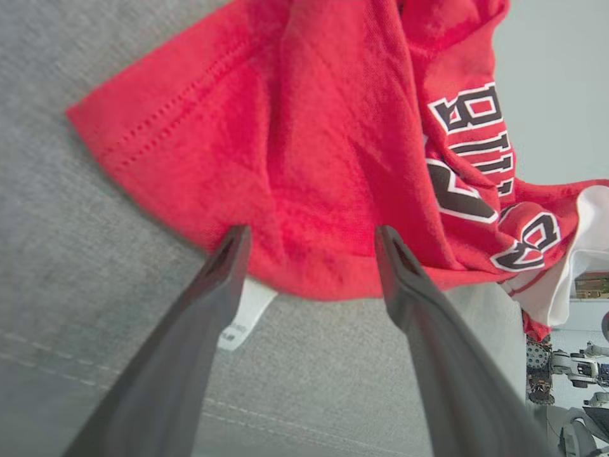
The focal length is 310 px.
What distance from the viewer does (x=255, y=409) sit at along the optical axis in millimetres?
134

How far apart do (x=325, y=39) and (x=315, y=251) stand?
0.250 ft

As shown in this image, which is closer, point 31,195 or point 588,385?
point 31,195

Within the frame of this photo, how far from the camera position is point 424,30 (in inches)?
5.16

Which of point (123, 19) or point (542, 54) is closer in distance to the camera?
point (123, 19)

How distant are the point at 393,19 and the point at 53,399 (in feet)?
0.532

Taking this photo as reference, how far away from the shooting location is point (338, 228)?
0.132 metres

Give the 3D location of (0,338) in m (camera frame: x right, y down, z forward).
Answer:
(-0.078, 0.028, 0.075)

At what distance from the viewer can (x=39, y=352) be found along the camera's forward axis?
0.082 metres

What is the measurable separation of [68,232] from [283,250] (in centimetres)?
6.7

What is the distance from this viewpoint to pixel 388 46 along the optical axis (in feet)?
0.355

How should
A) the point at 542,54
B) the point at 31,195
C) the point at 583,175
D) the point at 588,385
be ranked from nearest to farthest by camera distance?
1. the point at 31,195
2. the point at 542,54
3. the point at 583,175
4. the point at 588,385

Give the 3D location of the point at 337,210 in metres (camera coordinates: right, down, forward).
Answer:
(0.014, -0.008, 0.129)

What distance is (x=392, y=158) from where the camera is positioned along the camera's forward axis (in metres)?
0.124

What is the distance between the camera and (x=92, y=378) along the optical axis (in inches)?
3.61

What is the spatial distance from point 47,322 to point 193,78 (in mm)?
78

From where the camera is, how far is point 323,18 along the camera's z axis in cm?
9.7

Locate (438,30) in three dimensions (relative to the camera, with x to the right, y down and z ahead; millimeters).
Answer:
(59, -87, 131)

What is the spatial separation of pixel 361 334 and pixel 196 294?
0.116 meters

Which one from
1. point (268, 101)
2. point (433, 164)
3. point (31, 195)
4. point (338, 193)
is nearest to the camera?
point (31, 195)

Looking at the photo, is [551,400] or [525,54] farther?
[551,400]

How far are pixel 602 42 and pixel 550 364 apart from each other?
2402 mm

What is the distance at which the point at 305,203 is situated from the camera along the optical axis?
0.121 meters
